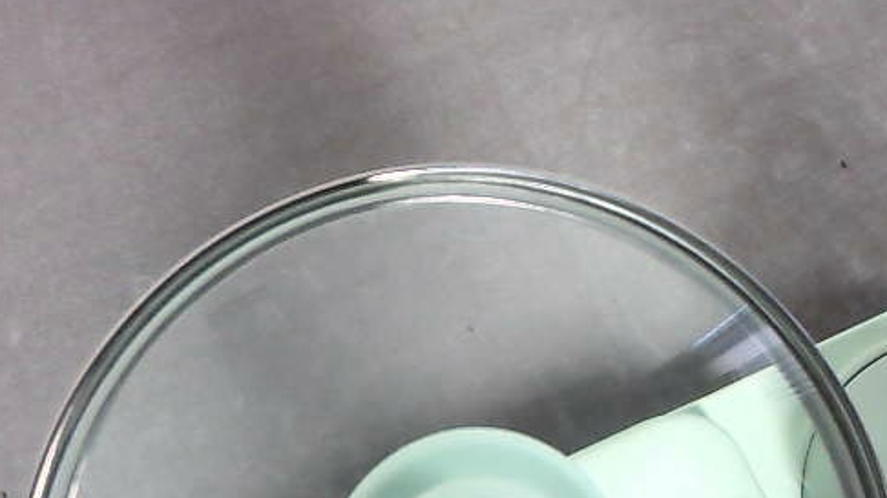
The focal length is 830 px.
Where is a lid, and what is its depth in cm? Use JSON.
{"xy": [431, 367], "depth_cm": 41.3}
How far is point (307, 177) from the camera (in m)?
0.435
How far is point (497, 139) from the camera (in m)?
0.446
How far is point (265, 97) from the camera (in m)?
0.445
